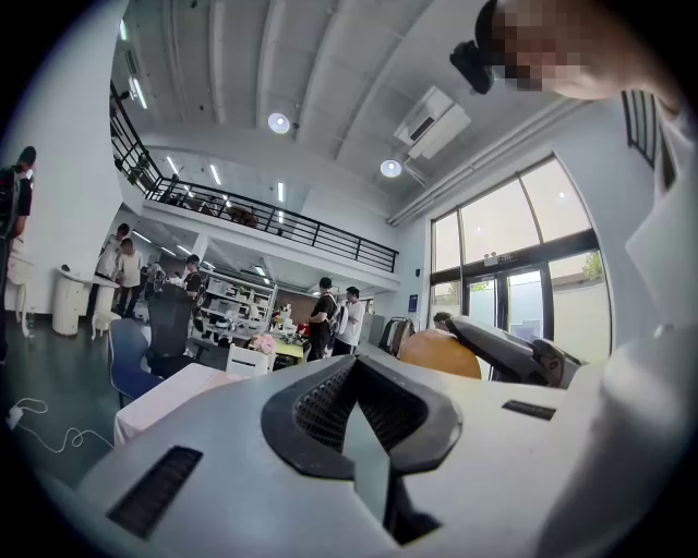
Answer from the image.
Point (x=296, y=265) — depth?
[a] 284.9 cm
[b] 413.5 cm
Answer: b
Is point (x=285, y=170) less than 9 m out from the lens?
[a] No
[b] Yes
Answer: b
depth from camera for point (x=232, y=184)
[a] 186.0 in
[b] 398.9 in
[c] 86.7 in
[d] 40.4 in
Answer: a
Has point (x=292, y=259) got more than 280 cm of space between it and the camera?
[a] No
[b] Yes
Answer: b
